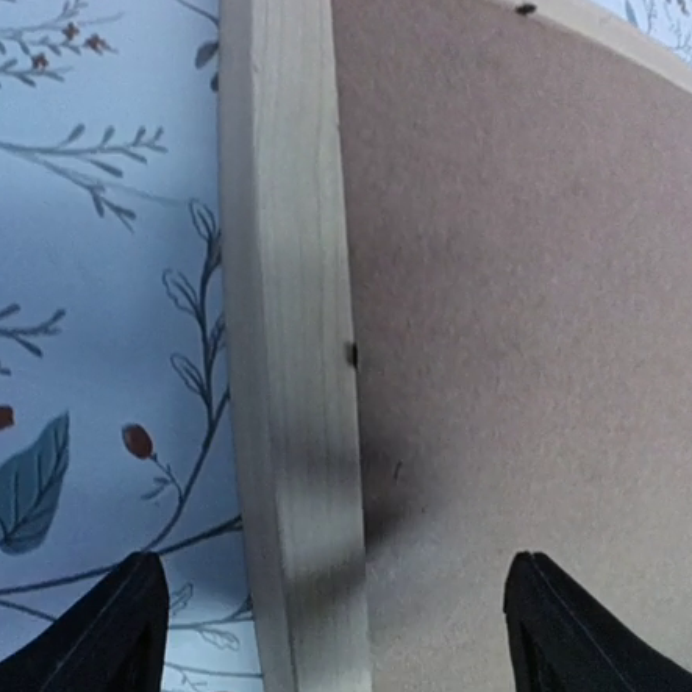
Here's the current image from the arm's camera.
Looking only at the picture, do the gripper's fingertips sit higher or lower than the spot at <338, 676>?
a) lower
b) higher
b
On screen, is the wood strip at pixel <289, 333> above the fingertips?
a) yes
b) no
a
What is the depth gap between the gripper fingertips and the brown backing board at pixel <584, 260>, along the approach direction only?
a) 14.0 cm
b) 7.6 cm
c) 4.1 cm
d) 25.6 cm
b
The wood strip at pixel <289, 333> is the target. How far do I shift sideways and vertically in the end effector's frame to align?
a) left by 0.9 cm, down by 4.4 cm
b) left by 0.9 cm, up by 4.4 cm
b
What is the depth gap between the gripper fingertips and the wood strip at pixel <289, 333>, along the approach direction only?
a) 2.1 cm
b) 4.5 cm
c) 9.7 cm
a
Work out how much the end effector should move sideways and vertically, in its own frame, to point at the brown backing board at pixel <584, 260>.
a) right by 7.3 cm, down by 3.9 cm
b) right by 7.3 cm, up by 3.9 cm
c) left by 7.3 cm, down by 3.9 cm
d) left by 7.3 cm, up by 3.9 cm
b
